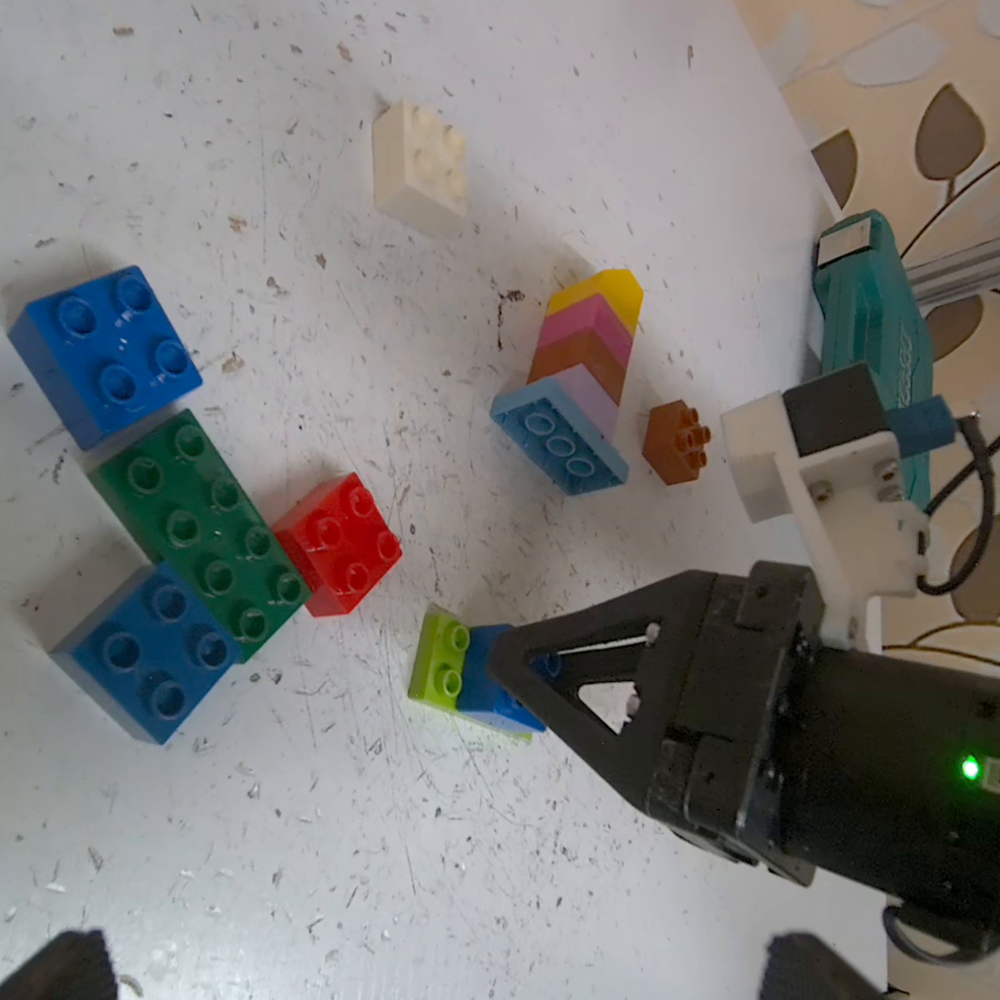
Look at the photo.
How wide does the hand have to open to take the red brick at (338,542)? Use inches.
Approx. 1.3 inches.
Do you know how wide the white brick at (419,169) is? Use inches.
Approx. 1.4 inches.
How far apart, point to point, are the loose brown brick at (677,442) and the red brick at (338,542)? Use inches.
Approx. 9.6 inches.
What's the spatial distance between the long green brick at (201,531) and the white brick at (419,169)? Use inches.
Approx. 6.1 inches.
